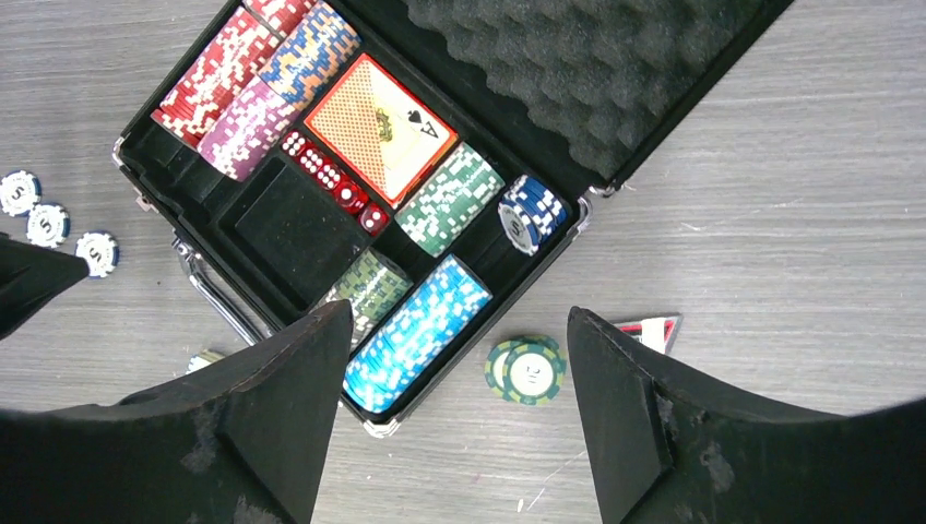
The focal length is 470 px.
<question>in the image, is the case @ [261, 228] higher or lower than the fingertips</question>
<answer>The case @ [261, 228] is higher in the image.</answer>
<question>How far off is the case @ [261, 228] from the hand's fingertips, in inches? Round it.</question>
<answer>That's about 10 in.</answer>
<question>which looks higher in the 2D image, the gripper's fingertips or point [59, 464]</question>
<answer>The gripper's fingertips are higher in the 2D image.</answer>
